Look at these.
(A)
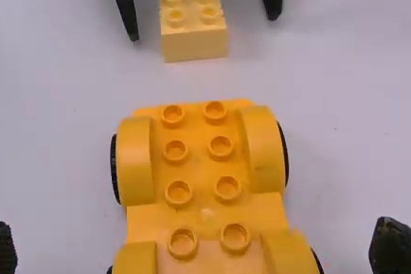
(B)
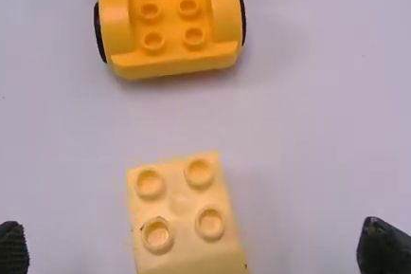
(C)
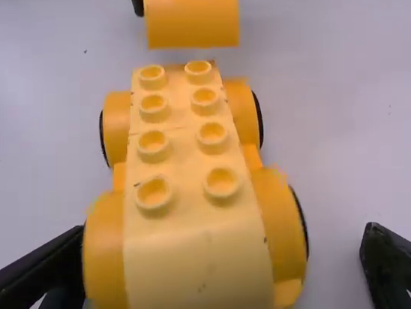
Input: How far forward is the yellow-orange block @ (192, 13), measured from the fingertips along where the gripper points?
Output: 0.036 metres
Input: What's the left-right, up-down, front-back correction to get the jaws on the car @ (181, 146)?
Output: Left by 0.013 metres, up by 0.034 metres and forward by 0.002 metres
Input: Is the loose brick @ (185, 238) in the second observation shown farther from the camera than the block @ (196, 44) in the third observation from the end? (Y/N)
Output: N
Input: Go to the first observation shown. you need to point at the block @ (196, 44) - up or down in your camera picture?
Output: Up
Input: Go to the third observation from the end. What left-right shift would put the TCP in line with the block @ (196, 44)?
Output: Right by 0.003 metres
